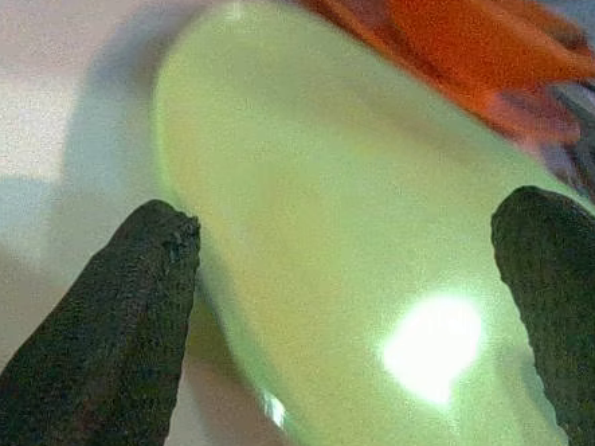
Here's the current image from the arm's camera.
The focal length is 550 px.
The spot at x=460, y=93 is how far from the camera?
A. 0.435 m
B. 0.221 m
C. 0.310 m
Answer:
C.
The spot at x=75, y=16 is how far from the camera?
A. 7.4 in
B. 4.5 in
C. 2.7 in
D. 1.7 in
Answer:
A.
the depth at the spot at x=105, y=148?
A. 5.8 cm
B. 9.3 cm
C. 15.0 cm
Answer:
C.
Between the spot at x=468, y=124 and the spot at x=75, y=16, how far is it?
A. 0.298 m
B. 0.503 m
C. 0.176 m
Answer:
C.
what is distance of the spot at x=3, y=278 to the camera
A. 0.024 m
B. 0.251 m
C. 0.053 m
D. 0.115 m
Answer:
D.
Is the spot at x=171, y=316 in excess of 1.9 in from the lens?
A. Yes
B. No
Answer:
A.
